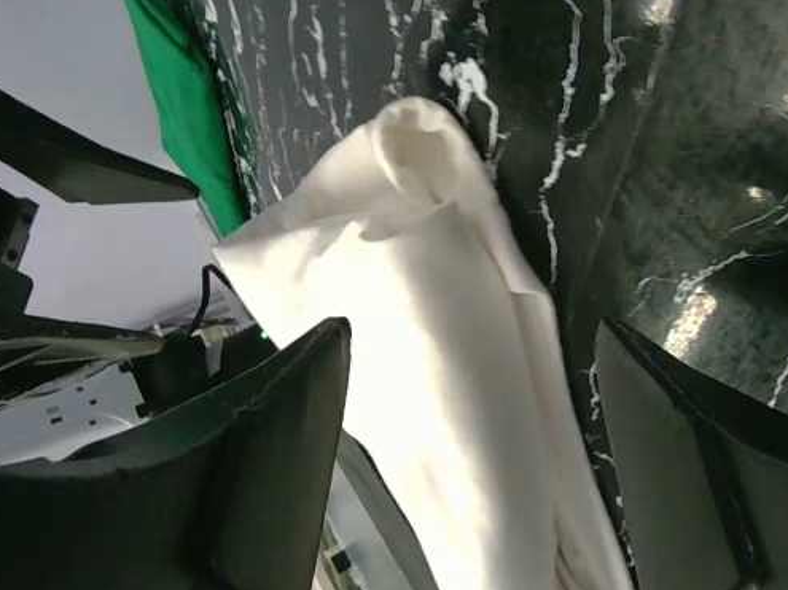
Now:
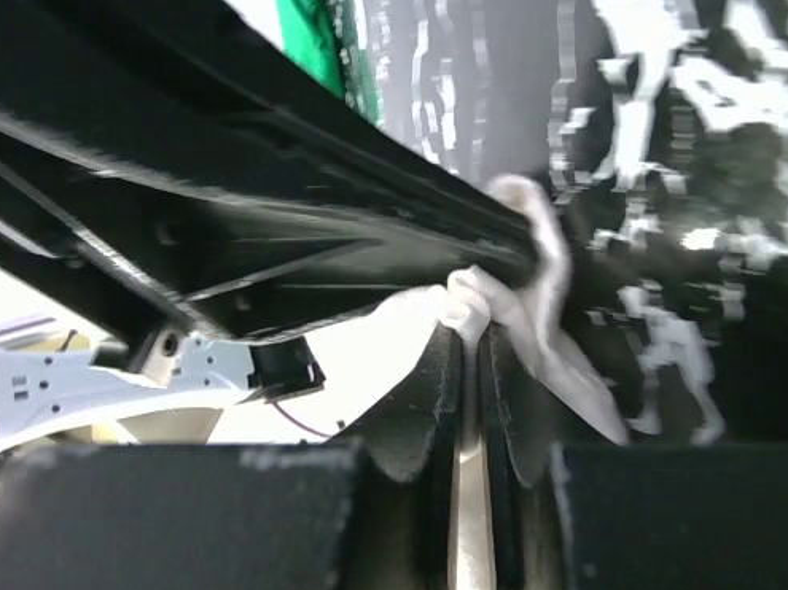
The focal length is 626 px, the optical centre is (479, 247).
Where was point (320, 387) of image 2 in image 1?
hidden
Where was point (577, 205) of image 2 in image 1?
[408, 40]
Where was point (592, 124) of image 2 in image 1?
out of view
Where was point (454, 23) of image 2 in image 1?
out of view
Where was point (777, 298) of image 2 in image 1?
[495, 3]
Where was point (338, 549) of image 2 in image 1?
on the gripper
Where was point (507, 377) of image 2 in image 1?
on the gripper
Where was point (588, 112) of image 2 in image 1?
out of view
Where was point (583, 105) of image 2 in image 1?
out of view
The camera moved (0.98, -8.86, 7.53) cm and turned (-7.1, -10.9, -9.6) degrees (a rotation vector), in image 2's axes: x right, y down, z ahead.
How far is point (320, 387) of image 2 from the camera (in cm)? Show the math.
Same point in image 1: hidden, so can't triangulate
Estimated depth ≈ 58.9 cm
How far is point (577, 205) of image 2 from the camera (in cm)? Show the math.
Same point in image 1: (408, 40)
Lens distortion: small
Corrected for the turn = (408, 40) rotated by (7.1, 10.9, 9.6) degrees = (571, -50)
Disparity in y = -50 - 205 = -255 px
Pixels from centre = -50 - 247 = -297 px
Depth = (focal length · move down - pixels from centre · move ahead) / disparity = (626 · (-8.86) - (-297) · 7.53) / (-255) = (-5546.36 - (-2236.41)) / (-255) = -3309.95 / (-255) = 13.0 cm
